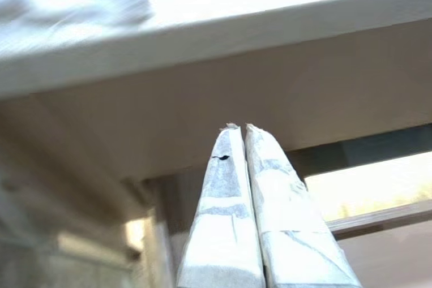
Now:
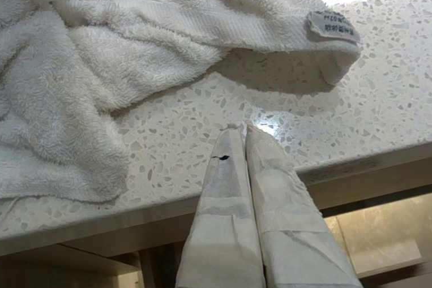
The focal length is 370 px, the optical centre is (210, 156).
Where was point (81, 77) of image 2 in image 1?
out of view
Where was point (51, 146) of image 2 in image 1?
out of view
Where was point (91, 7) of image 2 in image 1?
out of view
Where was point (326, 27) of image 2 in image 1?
out of view
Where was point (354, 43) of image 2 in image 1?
out of view
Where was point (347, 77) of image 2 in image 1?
out of view
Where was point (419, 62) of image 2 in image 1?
out of view
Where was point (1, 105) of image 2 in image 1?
out of view
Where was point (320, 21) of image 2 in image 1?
out of view
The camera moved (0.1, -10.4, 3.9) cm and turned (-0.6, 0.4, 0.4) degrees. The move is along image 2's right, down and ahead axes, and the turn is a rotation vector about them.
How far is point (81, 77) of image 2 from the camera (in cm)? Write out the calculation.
Same point in image 1: out of view, so can't triangulate
Depth ≈ 17.0 cm
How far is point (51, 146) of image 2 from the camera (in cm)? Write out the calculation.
Same point in image 1: out of view, so can't triangulate
Depth ≈ 17.4 cm
